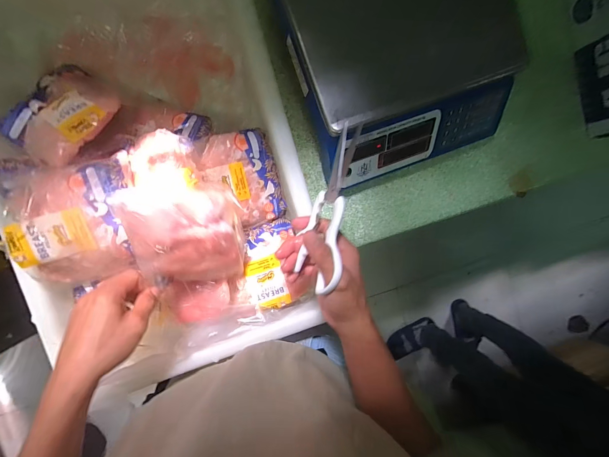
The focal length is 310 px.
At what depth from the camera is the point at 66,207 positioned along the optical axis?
14.96 inches

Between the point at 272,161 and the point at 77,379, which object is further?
the point at 272,161

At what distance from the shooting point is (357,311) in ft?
1.141

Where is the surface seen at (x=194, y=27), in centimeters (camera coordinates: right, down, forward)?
(-17.3, -31.7, 48.5)

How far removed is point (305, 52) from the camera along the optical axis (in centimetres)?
41.6

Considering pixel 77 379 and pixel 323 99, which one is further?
pixel 323 99

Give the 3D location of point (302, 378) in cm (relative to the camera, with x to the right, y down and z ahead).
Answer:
(-0.3, 18.2, 37.4)

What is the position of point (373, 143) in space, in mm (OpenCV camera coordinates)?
(108, -132, 480)

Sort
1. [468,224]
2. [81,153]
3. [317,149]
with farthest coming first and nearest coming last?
[468,224], [317,149], [81,153]

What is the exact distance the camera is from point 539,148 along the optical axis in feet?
1.978

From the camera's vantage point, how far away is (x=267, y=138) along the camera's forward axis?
0.490 metres

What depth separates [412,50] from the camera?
44.8 centimetres

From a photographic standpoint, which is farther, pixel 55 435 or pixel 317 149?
pixel 317 149

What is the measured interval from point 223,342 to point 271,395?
15.6cm

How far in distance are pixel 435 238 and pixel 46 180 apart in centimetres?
149.9

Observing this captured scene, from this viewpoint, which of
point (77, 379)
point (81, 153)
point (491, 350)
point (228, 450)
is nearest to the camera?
point (228, 450)

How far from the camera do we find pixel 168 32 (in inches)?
19.02

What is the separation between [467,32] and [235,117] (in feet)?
1.183

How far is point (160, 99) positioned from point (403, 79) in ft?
1.247

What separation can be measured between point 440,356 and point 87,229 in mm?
1404

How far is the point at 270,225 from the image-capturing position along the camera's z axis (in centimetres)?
50.0

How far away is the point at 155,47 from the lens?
48.6cm

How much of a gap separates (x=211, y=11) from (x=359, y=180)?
13.76 inches
